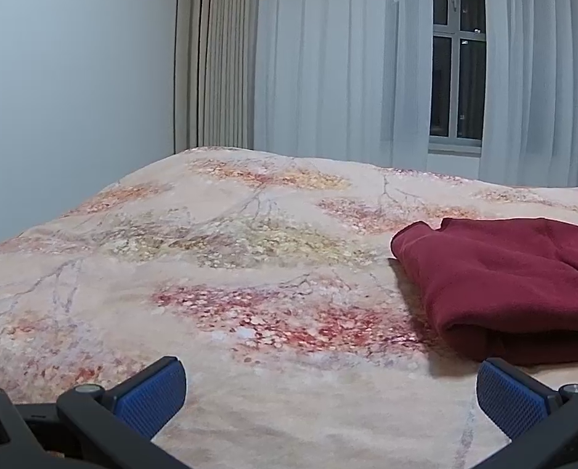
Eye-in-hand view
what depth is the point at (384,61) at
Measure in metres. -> 2.700 metres
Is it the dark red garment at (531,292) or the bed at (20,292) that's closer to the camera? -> the dark red garment
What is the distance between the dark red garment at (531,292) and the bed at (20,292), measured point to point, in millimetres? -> 407 millimetres
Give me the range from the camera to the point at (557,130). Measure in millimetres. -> 2600 millimetres
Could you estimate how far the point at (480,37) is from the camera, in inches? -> 125.6 inches
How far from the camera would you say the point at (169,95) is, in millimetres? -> 2790 millimetres
